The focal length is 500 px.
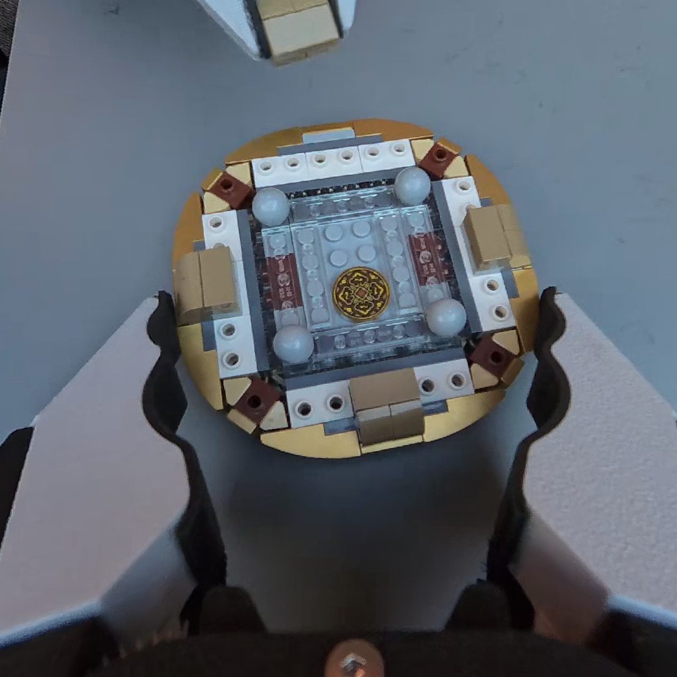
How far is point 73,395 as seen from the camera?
95 millimetres

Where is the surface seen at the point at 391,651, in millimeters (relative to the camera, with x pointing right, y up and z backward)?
(6, -33, -52)

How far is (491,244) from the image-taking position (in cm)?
13.0

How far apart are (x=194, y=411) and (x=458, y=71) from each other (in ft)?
0.500

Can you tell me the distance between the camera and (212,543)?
0.080 metres

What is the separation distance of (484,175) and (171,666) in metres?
0.139

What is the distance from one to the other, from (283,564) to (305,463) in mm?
27

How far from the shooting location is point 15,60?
0.655ft

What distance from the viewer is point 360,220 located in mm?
143

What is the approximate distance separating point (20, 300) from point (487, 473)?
15.8 cm

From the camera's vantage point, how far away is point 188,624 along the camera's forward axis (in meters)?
0.133

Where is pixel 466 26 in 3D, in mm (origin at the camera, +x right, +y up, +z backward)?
(50, 120, -186)

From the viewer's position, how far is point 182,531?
0.071 m

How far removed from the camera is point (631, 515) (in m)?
0.068

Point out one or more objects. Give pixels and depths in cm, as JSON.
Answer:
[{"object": "grey desk", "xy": [573, 119], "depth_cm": 17.0}, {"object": "tan brick", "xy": [299, 22], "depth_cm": 11.1}]
